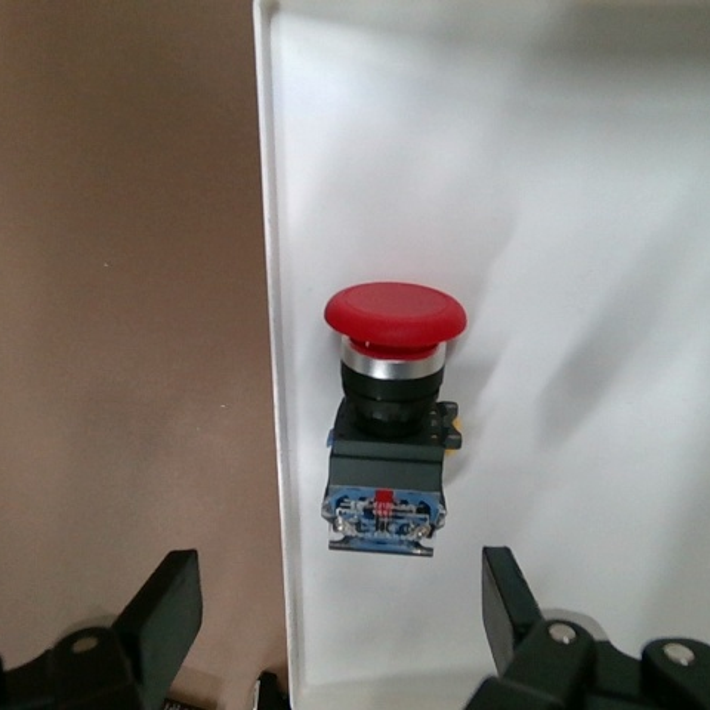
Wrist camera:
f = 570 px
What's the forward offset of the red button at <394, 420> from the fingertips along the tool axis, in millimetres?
The red button at <394, 420> is 9 millimetres ahead.
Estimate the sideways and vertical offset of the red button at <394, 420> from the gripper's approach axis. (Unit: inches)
Move 0.6 inches to the right and 1.6 inches up.
